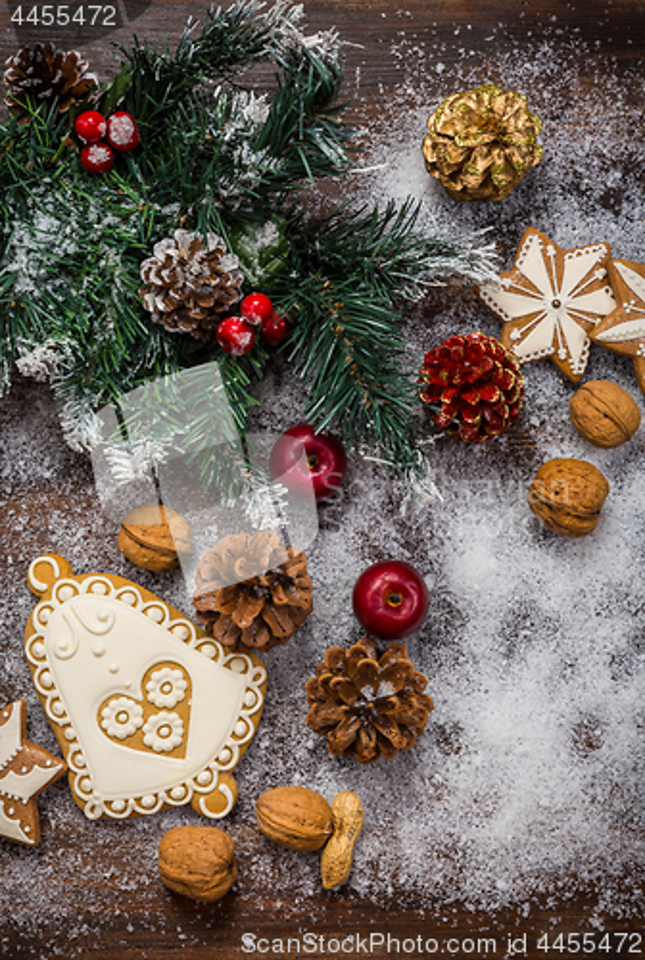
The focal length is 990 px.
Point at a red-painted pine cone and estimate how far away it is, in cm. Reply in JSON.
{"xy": [473, 386], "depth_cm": 46.6}
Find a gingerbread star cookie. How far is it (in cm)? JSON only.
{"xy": [551, 302], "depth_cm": 49.6}
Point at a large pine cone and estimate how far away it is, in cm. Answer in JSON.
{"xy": [369, 701], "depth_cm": 46.4}
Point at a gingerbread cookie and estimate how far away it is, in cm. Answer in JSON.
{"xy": [139, 696], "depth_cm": 48.7}
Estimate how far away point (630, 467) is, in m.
0.507
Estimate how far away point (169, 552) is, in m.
0.482
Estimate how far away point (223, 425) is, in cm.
44.6
